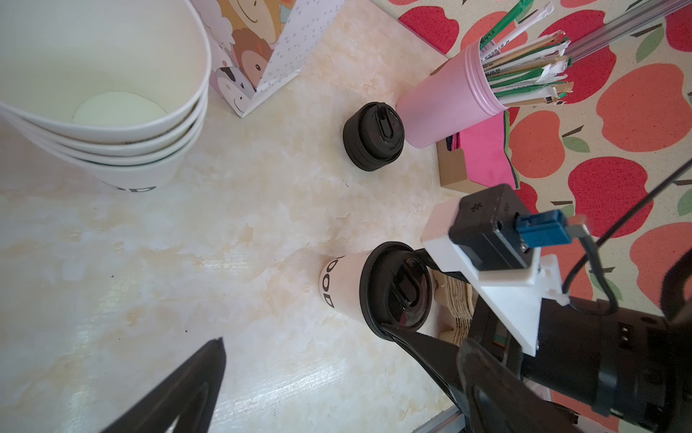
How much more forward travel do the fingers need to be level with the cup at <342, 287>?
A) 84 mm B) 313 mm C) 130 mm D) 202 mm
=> C) 130 mm
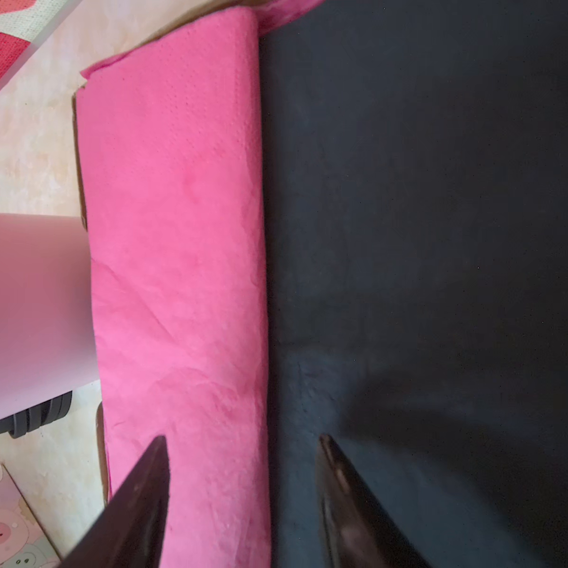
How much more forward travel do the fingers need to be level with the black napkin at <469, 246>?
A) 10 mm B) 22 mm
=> A) 10 mm
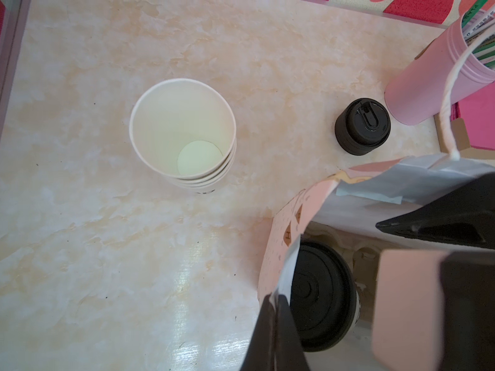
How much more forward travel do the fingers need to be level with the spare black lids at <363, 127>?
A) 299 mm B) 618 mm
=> A) 299 mm
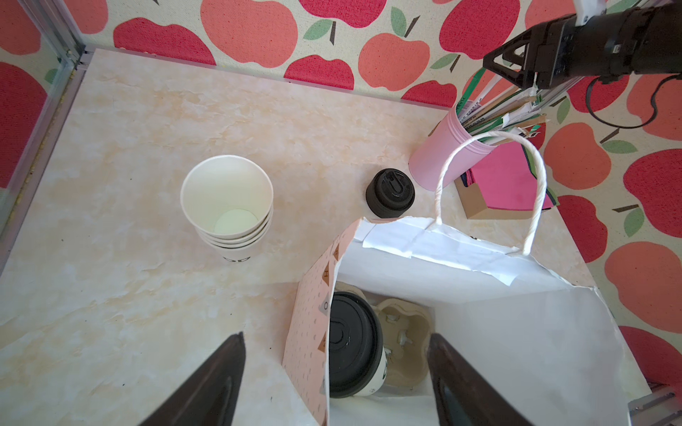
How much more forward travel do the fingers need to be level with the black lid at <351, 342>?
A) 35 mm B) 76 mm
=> B) 76 mm
